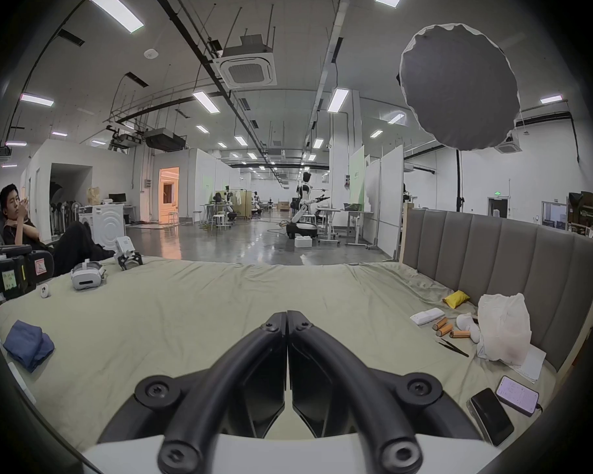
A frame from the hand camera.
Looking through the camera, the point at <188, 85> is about three hundred fifty-seven centimetres away.
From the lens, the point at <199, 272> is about eighty-four centimetres away.
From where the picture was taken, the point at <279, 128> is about six hundred eighty-four centimetres away.
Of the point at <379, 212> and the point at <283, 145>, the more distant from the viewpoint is the point at <283, 145>.
